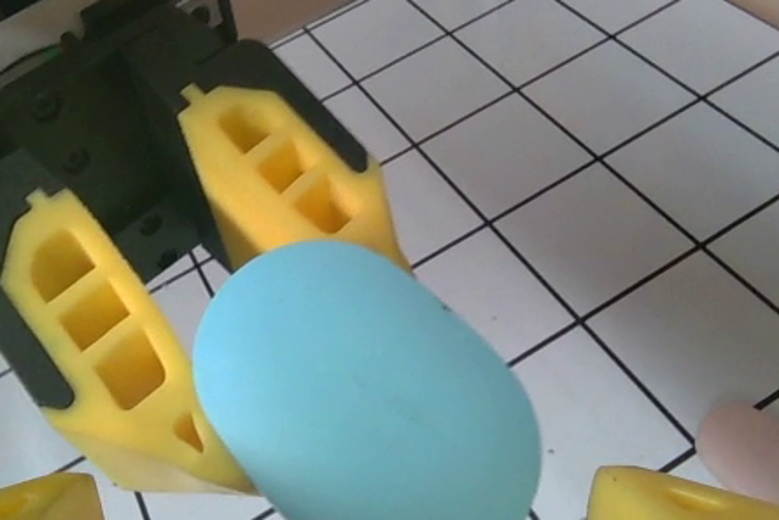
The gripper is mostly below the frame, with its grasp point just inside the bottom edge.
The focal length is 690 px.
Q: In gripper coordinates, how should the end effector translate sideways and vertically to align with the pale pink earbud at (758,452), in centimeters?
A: Right by 22.4 centimeters and down by 18.3 centimeters.
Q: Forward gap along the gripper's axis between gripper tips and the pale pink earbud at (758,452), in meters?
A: 0.209 meters.
